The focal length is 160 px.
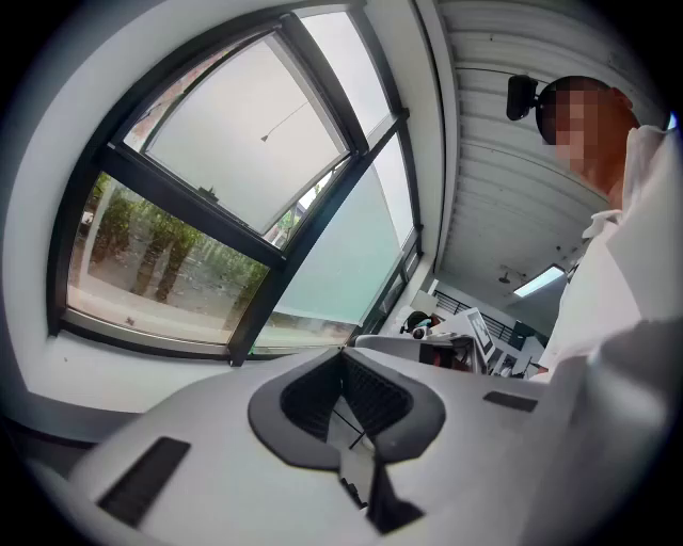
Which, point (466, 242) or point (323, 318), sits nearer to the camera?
point (323, 318)

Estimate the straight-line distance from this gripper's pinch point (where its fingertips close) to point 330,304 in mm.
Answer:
1402

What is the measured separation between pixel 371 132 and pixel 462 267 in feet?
11.291

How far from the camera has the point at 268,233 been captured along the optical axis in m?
0.963

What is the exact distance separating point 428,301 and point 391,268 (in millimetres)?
1239

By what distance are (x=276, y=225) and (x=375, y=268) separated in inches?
48.61

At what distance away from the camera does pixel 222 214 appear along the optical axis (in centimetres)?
50.8

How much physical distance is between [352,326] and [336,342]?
1.036 ft

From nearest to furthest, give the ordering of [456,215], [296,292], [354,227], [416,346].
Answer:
[416,346] → [296,292] → [354,227] → [456,215]

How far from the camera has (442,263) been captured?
3.569m

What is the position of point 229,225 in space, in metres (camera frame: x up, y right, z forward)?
(0.178, -0.424, 0.539)

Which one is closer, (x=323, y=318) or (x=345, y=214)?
(x=345, y=214)

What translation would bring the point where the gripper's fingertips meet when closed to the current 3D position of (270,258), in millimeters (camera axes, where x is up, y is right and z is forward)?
(116, -342, 628)

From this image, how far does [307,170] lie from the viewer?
864 mm

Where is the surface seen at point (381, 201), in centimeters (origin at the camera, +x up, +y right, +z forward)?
(64.8, 37.9, 138.0)

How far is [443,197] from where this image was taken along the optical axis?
1673 mm

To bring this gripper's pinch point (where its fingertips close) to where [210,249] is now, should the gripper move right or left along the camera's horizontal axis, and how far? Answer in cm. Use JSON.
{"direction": "left", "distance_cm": 62.5}

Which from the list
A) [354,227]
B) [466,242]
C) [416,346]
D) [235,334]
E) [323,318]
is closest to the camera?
[416,346]

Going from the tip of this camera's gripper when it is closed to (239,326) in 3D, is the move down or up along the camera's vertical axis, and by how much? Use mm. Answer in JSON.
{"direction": "down", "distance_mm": 265}

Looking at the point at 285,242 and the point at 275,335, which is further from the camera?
the point at 275,335

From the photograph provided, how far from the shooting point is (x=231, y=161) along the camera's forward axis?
61.7 cm

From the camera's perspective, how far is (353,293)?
1740mm

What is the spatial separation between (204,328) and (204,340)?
0.250 ft

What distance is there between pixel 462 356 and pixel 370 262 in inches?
63.46

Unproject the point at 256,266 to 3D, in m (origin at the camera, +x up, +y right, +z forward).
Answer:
(0.031, -0.467, 0.844)

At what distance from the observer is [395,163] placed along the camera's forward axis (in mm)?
1323

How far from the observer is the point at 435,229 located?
88.72 inches
